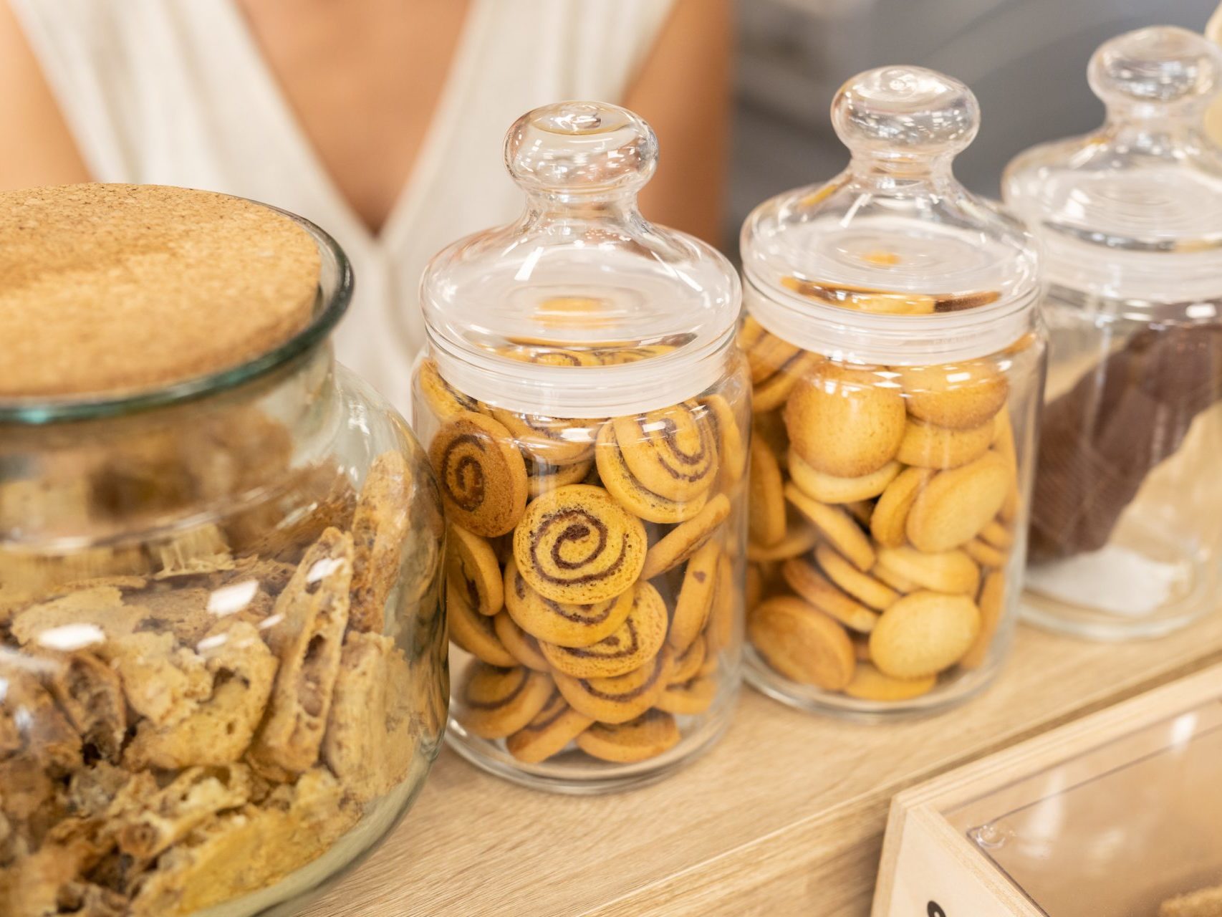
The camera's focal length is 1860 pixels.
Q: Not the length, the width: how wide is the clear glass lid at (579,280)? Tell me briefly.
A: I'd estimate 0.098 metres.
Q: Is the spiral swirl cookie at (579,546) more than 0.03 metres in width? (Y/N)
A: Y
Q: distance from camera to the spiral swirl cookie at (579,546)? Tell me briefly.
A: Close to 0.570 metres.
